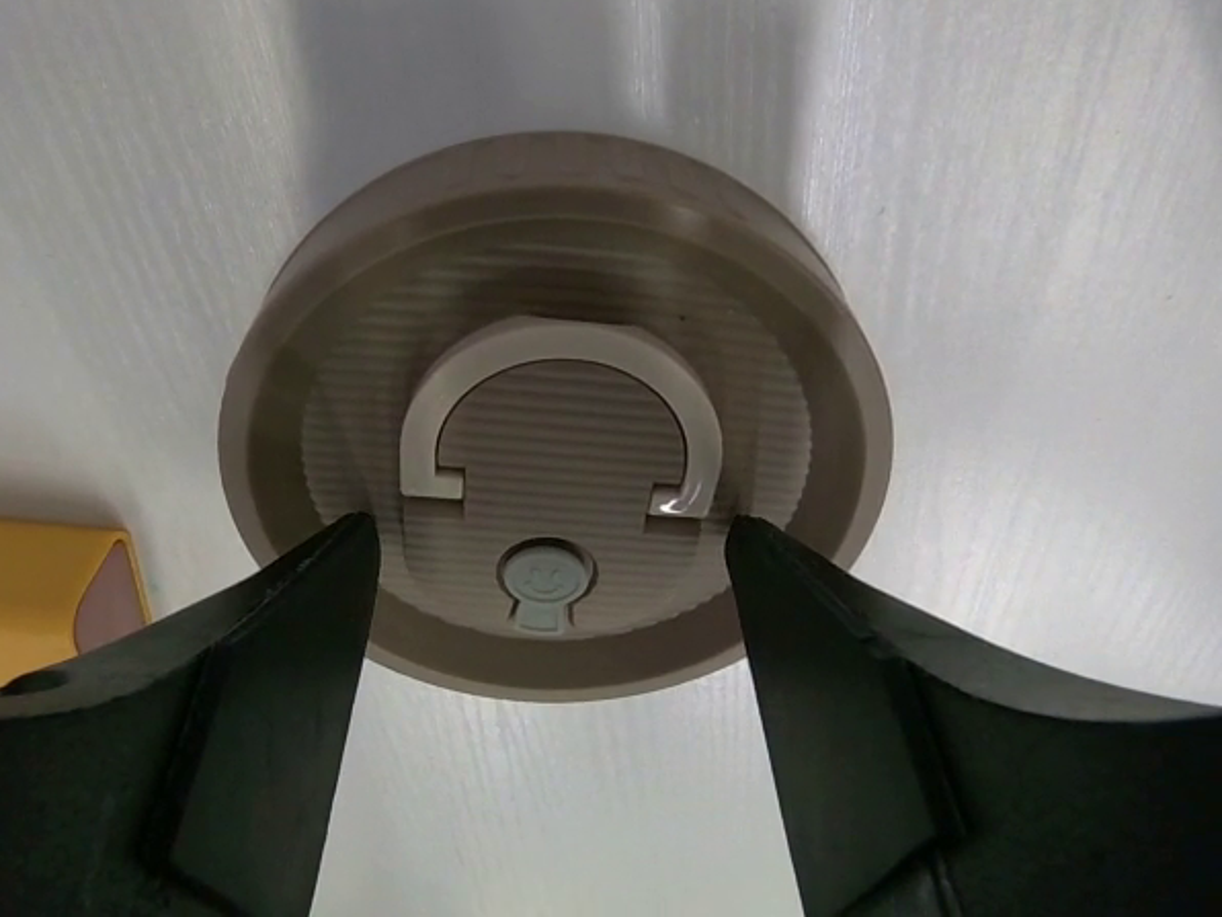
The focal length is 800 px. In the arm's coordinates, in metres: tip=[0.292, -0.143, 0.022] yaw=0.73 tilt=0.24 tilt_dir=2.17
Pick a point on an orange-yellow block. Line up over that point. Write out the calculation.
Orange-yellow block: at (13, 597)
Going straight down, the gripper lands at: (558, 535)
Offset right in the image ≈ -0.102 m
Offset up in the image ≈ -0.008 m
Image right, in the arm's axes = (cos(yaw), sin(yaw)) = (cos(0.73), sin(0.73)) = (0.745, 0.667)
Image up, in the arm's axes = (-sin(yaw), cos(yaw)) = (-0.667, 0.745)
Move = offset right * image right + offset up * image up = -0.102 * (0.745, 0.667) + (-0.008) * (-0.667, 0.745) = (-0.071, -0.074) m
Target = tip + move = (0.292, -0.143) + (-0.071, -0.074) = (0.221, -0.217) m
Length of the move = sqrt((-0.071)^2 + (-0.074)^2) = 0.103 m
Lined up to begin with (within 0.02 m)? 0.103 >= 0.02, so no
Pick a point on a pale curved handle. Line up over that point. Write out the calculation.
Pale curved handle: at (509, 343)
Going straight down, the gripper lands at: (558, 535)
Offset right in the image ≈ -0.008 m
Offset up in the image ≈ 0.043 m
Image right, in the arm's axes = (cos(yaw), sin(yaw)) = (cos(0.73), sin(0.73)) = (0.745, 0.667)
Image up, in the arm's axes = (-sin(yaw), cos(yaw)) = (-0.667, 0.745)
Move = offset right * image right + offset up * image up = -0.008 * (0.745, 0.667) + 0.043 * (-0.667, 0.745) = (-0.035, 0.027) m
Target = tip + move = (0.292, -0.143) + (-0.035, 0.027) = (0.257, -0.116) m
Length of the move = sqrt((-0.035)^2 + 0.027^2) = 0.044 m
Lined up to begin with (within 0.02 m)? 0.044 >= 0.02, so no
